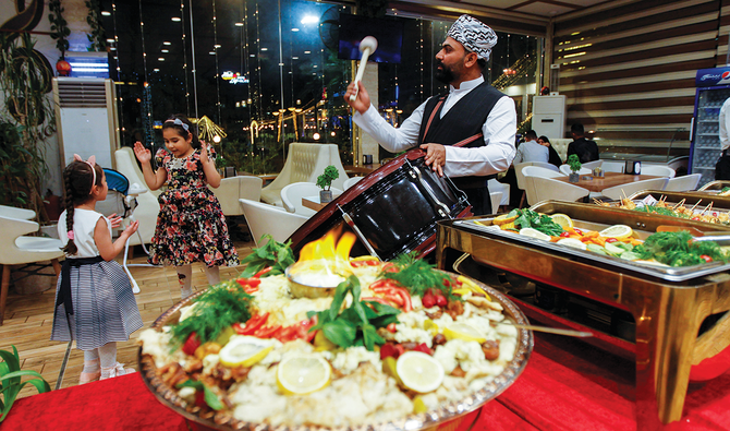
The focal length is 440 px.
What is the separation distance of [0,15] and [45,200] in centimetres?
249

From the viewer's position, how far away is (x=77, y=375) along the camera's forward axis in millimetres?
2418

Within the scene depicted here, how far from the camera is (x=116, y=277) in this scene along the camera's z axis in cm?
220

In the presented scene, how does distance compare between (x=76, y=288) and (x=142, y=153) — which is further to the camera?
(x=142, y=153)

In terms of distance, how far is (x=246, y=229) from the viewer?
6.06 metres

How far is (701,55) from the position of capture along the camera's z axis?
25.4 ft

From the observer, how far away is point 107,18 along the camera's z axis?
639cm

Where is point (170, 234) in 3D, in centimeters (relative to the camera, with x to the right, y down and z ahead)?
(-124, 12, 281)

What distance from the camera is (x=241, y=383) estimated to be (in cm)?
61

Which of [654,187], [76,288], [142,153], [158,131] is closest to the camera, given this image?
[76,288]

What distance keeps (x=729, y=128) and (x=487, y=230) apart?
245 inches

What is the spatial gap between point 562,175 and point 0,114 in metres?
7.28

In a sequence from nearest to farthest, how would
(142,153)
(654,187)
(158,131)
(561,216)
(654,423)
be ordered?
(654,423), (561,216), (142,153), (654,187), (158,131)

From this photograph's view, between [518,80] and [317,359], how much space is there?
35.6ft

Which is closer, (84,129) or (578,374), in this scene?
(578,374)

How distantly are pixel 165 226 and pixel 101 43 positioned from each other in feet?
16.2

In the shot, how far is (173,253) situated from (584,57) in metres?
9.66

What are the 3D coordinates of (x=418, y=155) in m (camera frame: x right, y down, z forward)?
(0.16, -0.18, 1.35)

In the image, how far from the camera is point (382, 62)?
8.20 metres

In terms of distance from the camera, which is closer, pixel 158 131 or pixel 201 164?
pixel 201 164

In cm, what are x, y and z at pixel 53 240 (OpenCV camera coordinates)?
(-244, 20, 346)

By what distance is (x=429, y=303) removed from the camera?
796mm

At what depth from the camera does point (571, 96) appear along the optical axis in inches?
386
